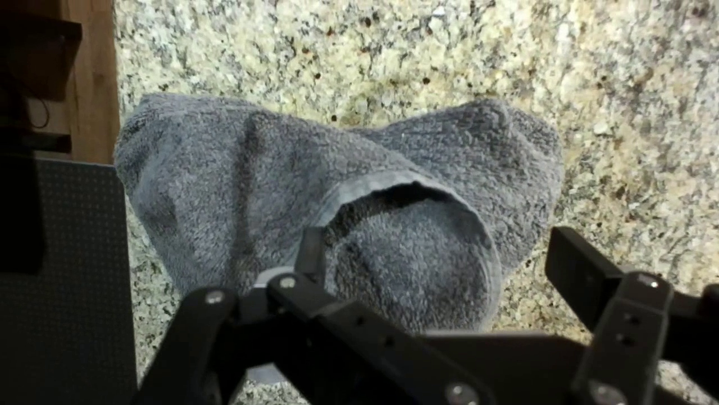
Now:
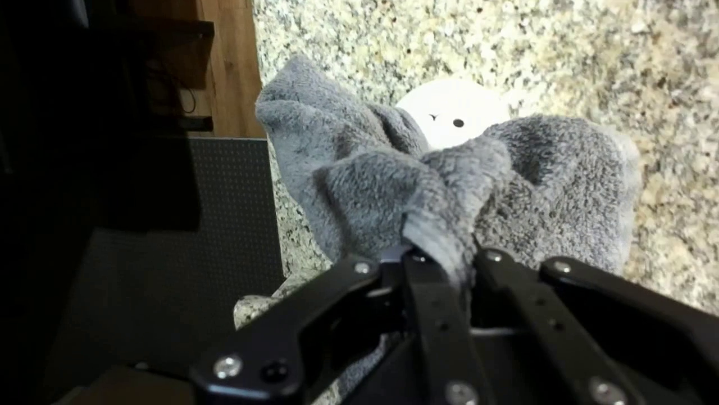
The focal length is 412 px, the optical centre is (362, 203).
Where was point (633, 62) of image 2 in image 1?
[593, 166]
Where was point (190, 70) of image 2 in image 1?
[44, 77]
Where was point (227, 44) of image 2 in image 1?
[99, 53]
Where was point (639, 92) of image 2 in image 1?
[596, 200]
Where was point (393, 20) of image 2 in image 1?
[316, 76]
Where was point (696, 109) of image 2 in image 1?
[651, 225]
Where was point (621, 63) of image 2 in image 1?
[580, 166]
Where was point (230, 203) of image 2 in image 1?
[87, 241]
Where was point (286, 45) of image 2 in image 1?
[163, 86]
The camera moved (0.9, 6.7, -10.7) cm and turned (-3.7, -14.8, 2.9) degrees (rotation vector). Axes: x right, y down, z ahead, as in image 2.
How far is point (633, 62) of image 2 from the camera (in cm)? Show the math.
In image 1: (593, 166)
Lens distortion: small
Without the rotation = (593, 166) rotated by (3.7, 14.8, -2.9) degrees = (761, 110)
Shift in x = 761 - 633 = 128 px
Pixels from centre = 761 - 362 = 399 px
Depth = (focal length * move right - pixels from centre * move ahead) / shift = (412 * 0.9 - 399 * (-10.7)) / 128 = (370.8 - (-4269.3)) / 128 = 4640.1 / 128 = 36.3 cm
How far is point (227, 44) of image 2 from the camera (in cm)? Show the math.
In image 1: (99, 53)
Lens distortion: small
Without the rotation = (99, 53) rotated by (3.7, 14.8, -2.9) degrees = (219, 52)
Shift in x = 219 - 227 = -8 px, too small to triangulate
Estimated depth ~ 142.2 cm
